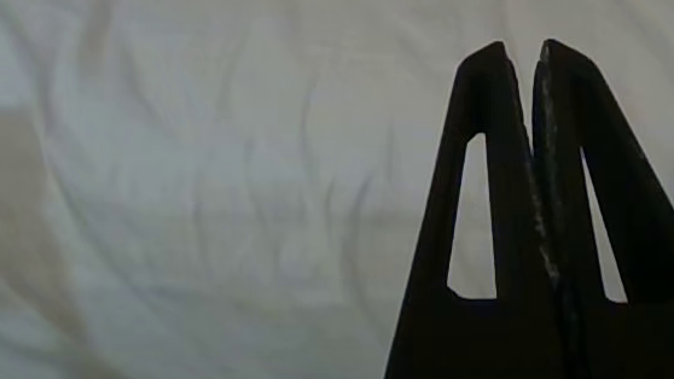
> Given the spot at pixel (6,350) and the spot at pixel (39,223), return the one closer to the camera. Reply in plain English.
Between the spot at pixel (39,223) and the spot at pixel (6,350), the nearer to the camera turns out to be the spot at pixel (39,223).
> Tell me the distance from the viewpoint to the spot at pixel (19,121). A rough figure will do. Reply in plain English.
The estimated depth of the spot at pixel (19,121) from the camera is 386 millimetres.
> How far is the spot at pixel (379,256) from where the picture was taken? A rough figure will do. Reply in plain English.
The camera depth at the spot at pixel (379,256) is 359 millimetres.
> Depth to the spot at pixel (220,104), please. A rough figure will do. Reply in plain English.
The z-distance from the camera to the spot at pixel (220,104) is 371 millimetres.
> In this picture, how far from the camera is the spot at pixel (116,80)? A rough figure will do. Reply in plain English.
Measured from the camera, the spot at pixel (116,80) is 386 millimetres away.
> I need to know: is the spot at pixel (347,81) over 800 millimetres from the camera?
no
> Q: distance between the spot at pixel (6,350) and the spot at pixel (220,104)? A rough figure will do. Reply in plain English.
The direct distance between the spot at pixel (6,350) and the spot at pixel (220,104) works out to 190 millimetres.
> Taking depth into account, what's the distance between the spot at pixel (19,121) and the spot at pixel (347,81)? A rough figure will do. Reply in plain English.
Between the spot at pixel (19,121) and the spot at pixel (347,81), the distance is 151 millimetres.
